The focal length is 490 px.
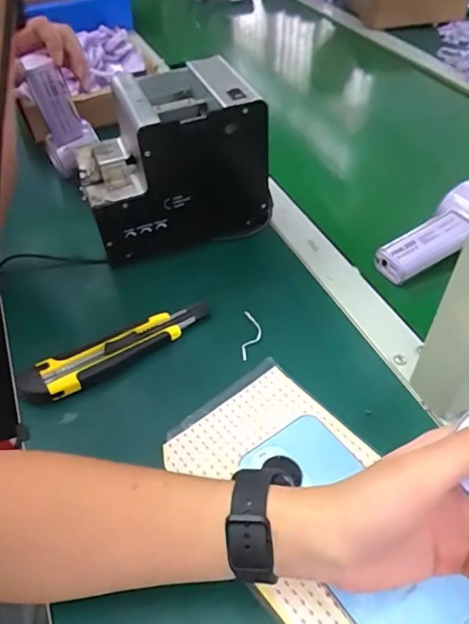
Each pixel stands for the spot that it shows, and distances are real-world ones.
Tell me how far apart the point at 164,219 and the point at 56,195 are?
274 mm

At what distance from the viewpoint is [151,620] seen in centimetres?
30.2

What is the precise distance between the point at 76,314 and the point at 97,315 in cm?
2.3

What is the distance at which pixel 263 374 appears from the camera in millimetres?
423

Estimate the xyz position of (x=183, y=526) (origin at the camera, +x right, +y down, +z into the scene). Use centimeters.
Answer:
(-2.9, 12.1, 27.8)

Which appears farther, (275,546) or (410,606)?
(410,606)

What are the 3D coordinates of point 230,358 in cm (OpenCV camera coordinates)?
(-0.4, 4.1, 43.0)

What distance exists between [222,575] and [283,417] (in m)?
0.14

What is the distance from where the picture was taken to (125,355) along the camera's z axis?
1.410 ft

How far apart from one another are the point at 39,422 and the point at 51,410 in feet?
0.04

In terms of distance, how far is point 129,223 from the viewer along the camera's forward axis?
48.6cm

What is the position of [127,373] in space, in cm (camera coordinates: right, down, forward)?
(-9.3, 5.3, 42.6)

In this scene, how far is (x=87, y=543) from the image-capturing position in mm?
284

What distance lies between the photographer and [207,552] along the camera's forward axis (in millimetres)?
278

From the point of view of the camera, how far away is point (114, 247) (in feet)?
1.64

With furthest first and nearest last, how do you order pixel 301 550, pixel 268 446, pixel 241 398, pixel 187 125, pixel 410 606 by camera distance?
pixel 187 125 → pixel 241 398 → pixel 268 446 → pixel 410 606 → pixel 301 550

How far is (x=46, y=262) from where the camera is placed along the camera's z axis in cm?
52.3

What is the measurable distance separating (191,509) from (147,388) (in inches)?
6.06

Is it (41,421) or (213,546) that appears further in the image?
(41,421)

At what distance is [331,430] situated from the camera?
1.248ft

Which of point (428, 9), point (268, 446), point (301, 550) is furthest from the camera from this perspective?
point (428, 9)

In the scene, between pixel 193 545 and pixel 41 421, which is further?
pixel 41 421

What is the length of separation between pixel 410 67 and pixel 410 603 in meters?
1.21
